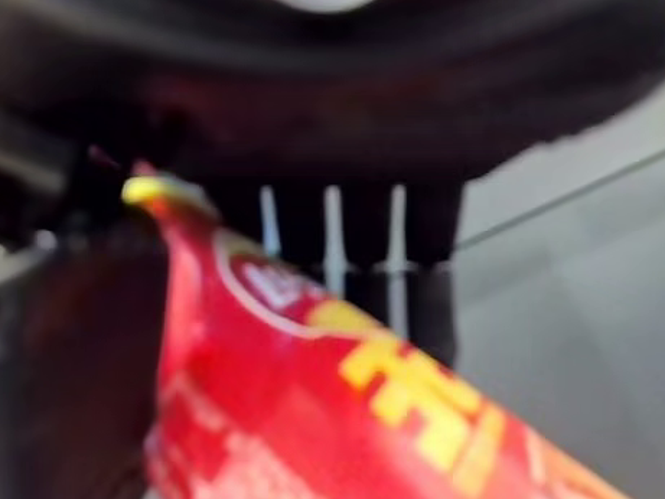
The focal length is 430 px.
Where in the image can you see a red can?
[375, 486]

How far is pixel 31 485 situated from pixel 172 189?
0.053m

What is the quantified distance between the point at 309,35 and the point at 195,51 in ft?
0.041

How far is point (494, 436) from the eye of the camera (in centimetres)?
7.2

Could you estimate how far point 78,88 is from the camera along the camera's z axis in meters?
0.053

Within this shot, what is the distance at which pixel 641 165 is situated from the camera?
0.896 feet

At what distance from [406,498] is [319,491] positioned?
0.014 metres

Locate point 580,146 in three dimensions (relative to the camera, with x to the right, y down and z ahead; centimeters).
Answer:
(16.8, -6.9, 28.7)

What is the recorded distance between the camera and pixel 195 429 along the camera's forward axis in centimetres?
7.4

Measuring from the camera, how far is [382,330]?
0.081 metres

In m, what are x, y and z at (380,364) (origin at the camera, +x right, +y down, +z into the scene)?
(0.008, 0.020, 0.075)

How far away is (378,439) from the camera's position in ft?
0.223

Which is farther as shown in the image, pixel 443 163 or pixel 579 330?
pixel 579 330

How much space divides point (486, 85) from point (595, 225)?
26.1 cm

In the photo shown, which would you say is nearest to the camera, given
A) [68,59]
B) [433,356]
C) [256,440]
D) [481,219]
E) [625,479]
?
[68,59]

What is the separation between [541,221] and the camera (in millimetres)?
280

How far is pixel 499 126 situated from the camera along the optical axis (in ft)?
0.203

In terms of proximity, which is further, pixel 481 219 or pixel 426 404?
pixel 481 219
